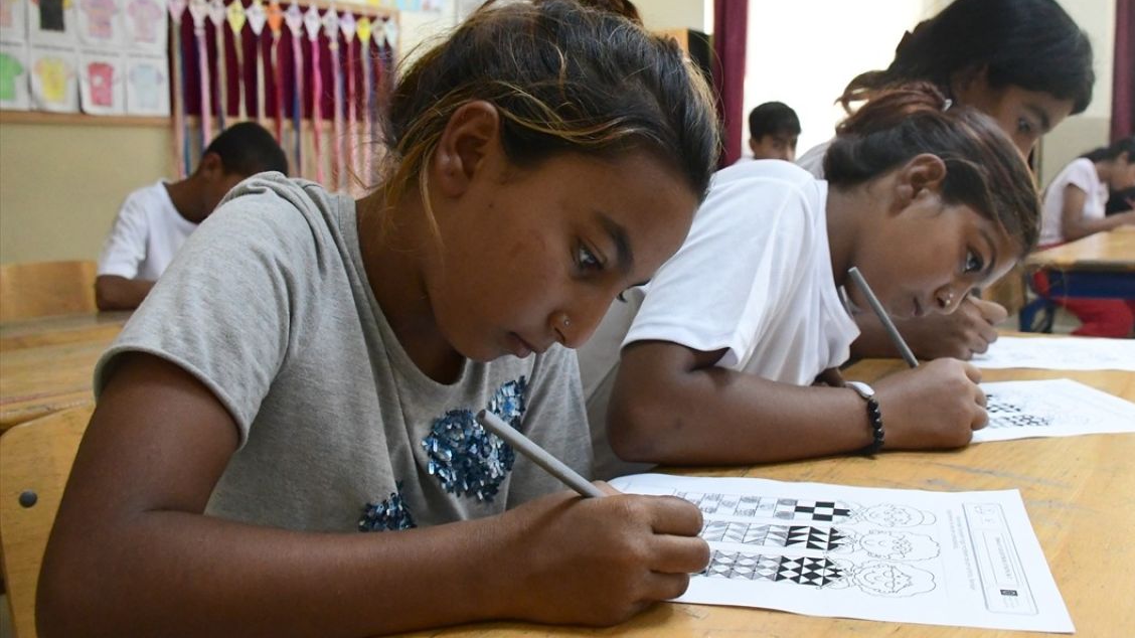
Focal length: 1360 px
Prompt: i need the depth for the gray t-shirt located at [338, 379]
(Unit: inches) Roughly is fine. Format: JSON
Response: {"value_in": 34}

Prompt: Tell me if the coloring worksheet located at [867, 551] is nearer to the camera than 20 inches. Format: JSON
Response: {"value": false}

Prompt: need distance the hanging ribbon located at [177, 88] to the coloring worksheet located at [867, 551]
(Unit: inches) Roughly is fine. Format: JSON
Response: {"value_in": 108}

